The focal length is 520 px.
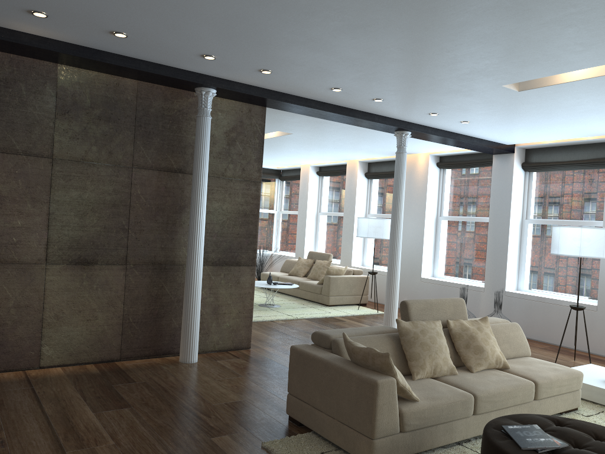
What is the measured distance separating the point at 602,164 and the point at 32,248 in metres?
7.38

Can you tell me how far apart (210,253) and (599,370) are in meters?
4.41

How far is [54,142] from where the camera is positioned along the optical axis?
4973 millimetres

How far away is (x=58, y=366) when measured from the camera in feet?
16.7

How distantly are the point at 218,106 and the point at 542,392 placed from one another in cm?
430

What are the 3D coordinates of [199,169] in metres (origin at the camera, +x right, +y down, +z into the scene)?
(-1.08, -0.61, 5.51)

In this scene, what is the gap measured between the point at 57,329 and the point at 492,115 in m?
5.37

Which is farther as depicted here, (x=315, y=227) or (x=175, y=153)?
(x=315, y=227)

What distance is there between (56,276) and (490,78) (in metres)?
4.51

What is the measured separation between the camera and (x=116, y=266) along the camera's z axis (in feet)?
17.5

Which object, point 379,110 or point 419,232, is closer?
point 379,110

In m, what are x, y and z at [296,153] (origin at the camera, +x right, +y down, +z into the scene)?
(-0.12, -1.54, 11.03)

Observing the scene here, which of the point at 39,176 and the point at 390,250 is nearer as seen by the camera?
the point at 39,176

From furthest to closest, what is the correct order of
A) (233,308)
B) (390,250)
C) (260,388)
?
1. (390,250)
2. (233,308)
3. (260,388)

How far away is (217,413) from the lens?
4.15 meters

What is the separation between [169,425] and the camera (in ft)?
12.6

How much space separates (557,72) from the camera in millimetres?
4549

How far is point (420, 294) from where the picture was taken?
32.4 feet

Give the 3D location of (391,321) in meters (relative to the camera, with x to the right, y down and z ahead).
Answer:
(1.22, 1.30, 7.19)

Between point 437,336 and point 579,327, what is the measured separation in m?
4.24

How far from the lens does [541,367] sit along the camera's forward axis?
4720 mm

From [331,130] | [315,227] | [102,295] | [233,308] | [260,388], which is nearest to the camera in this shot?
[260,388]

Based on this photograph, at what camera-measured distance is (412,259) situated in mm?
10096
